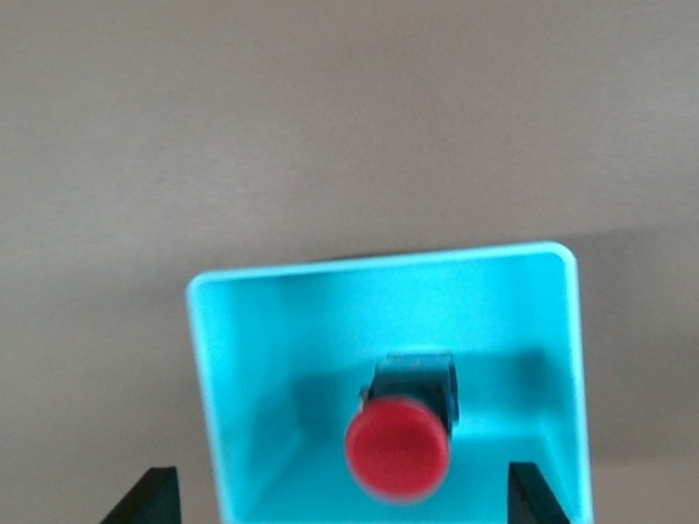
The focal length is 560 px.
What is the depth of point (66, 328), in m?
0.30
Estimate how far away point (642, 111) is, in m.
0.24
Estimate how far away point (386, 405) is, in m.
0.20
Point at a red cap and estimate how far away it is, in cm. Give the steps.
Position in the image: (398, 447)
Edge pixels: (346, 449), (449, 449)
Span in the image = 449 - 346 = 103 px
True span ≈ 3.6 cm
Depth = focal length * true span / span in the image = 560 * 3.6 / 103 = 19.6 cm
